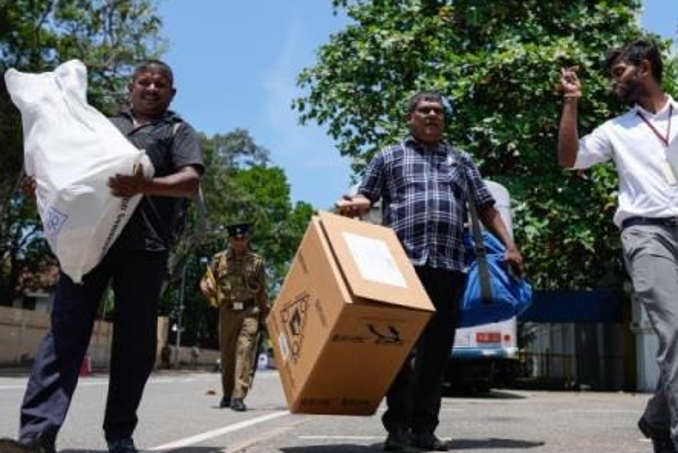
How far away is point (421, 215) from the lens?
4.77m

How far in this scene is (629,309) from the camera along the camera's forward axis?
2141 cm

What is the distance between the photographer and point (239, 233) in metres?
9.20

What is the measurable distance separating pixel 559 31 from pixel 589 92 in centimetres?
166

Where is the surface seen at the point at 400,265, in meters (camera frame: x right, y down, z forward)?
(0.30, 0.19, 4.40)

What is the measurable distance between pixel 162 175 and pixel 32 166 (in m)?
0.64

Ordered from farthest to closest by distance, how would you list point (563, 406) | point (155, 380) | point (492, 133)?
point (155, 380) → point (492, 133) → point (563, 406)

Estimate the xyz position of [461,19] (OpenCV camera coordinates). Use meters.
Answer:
(2.39, -4.05, 17.68)

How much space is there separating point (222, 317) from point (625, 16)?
11297 mm

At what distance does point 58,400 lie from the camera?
13.4ft

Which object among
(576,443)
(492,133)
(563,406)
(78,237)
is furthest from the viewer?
(492,133)

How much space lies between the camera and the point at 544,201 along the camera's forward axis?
16.6m

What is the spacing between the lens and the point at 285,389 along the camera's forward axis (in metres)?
4.58

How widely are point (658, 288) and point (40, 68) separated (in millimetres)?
21657

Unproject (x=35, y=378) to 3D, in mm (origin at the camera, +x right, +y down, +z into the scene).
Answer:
(-1331, 670, 4112)

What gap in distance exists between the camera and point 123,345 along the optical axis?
4378mm

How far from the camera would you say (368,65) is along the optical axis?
57.3 feet

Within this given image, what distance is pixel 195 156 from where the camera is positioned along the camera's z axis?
4.44m

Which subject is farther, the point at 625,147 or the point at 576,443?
the point at 576,443

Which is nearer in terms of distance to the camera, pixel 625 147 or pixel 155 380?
pixel 625 147

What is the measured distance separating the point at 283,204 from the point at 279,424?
48.5 metres

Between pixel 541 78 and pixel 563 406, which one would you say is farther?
pixel 541 78

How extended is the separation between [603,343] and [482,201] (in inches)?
825
